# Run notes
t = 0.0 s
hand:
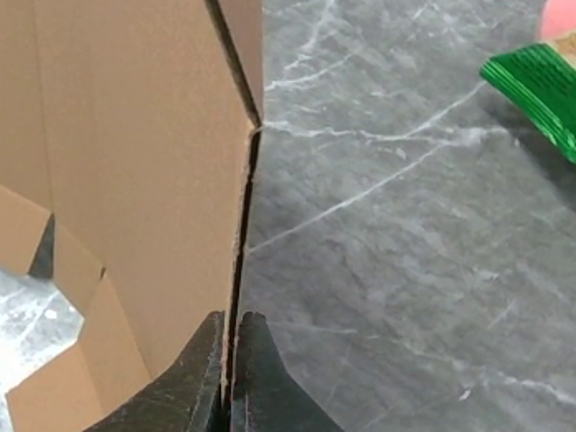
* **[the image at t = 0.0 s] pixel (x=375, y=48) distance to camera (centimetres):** 50.4
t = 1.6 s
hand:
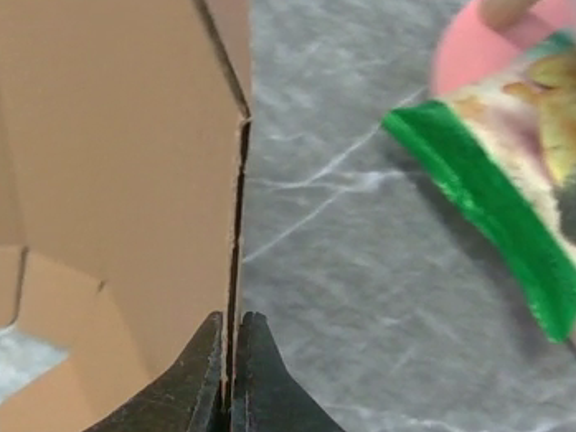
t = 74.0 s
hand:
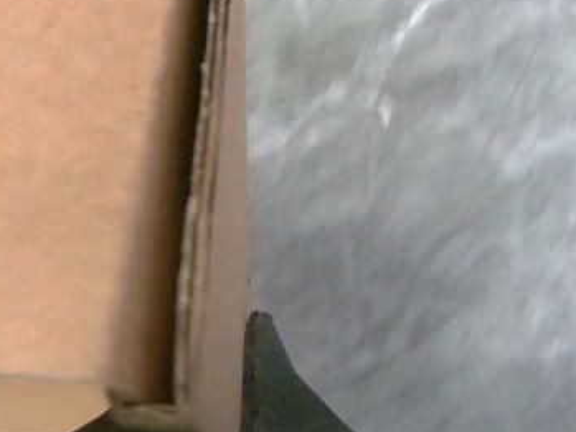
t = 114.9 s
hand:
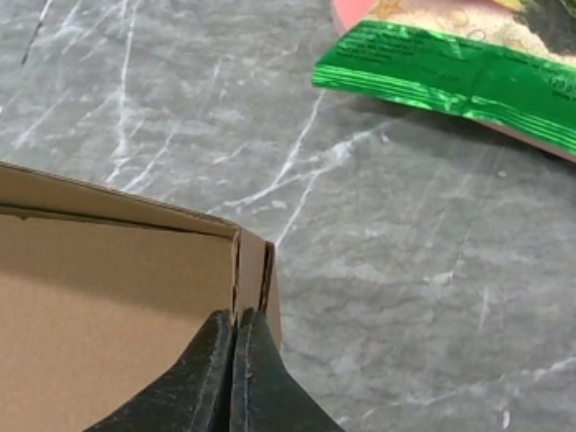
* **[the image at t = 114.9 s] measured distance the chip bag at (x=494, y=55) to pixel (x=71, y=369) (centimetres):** 27.8
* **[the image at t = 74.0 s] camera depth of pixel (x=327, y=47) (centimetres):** 26.1
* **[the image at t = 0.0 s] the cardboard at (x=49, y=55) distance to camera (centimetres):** 33.3
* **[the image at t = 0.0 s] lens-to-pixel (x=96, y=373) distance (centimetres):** 39.8
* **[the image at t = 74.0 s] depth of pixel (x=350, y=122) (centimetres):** 25.2
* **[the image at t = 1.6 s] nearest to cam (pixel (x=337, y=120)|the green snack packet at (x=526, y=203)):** green snack packet at (x=526, y=203)
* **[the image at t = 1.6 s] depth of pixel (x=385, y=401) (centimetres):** 45.7
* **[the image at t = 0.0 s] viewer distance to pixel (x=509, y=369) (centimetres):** 43.7
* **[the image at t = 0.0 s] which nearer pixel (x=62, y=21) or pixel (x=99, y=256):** pixel (x=62, y=21)
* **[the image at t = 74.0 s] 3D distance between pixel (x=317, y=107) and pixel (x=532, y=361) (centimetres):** 12.1
